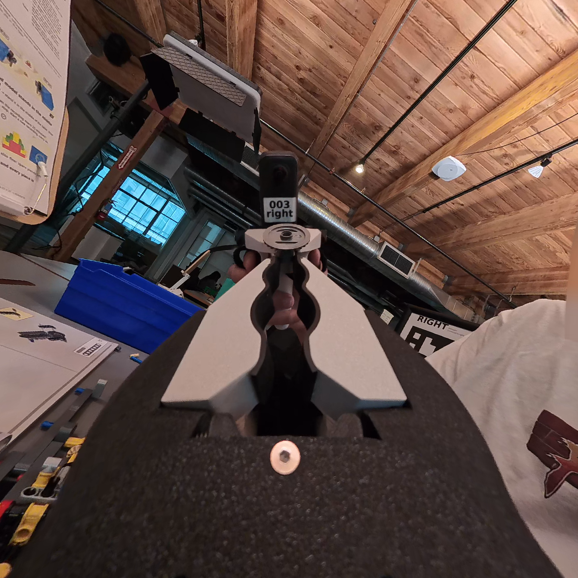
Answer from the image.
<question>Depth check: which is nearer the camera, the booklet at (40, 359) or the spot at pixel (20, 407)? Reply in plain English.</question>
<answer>That's the spot at pixel (20, 407).</answer>
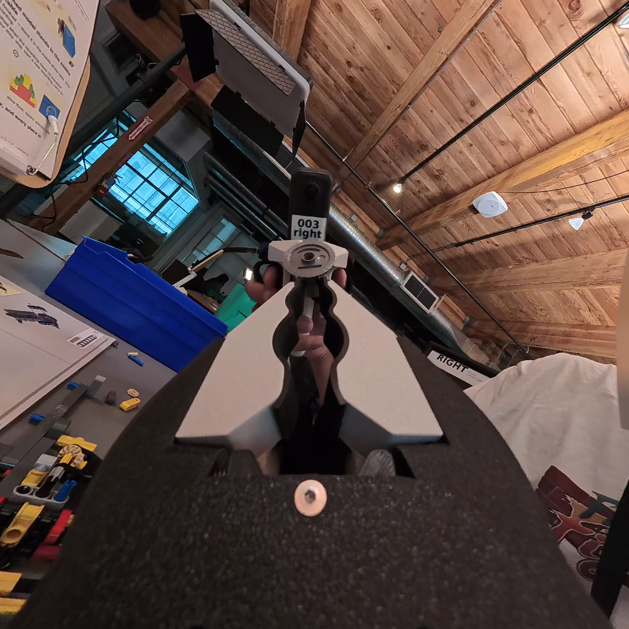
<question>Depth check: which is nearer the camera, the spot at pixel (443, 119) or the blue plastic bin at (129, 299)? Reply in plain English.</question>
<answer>That's the blue plastic bin at (129, 299).</answer>
